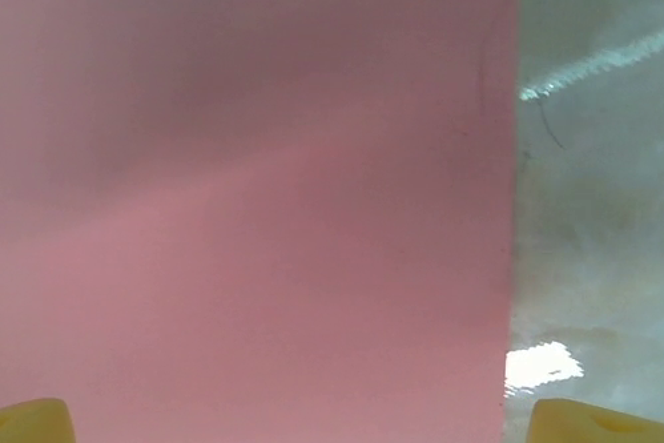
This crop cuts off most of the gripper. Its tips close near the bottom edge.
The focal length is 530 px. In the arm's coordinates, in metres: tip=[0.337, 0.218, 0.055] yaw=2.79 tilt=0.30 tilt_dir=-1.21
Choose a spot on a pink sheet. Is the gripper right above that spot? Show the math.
Pink sheet: pixel (193, 144)
Spot straight below the gripper: (334, 324)
Gap right in the image: about -0.036 m
Gap up in the image: about 0.045 m
Image right, in the arm's axes = (cos(yaw), sin(yaw)) = (cos(2.79), sin(2.79)) = (-0.939, 0.344)
Image up, in the arm's axes = (-sin(yaw), cos(yaw)) = (-0.344, -0.939)
Move = gap right * image right + gap up * image up = -0.036 * (-0.939, 0.344) + 0.045 * (-0.344, -0.939) = (0.018, -0.055) m
Goal = tip + move = (0.337, 0.218) + (0.018, -0.055) = (0.355, 0.163) m
Length of the move = sqrt(0.018^2 + (-0.055)^2) = 0.058 m
Lined up (within 0.02 m)? 0.058 >= 0.02, so no
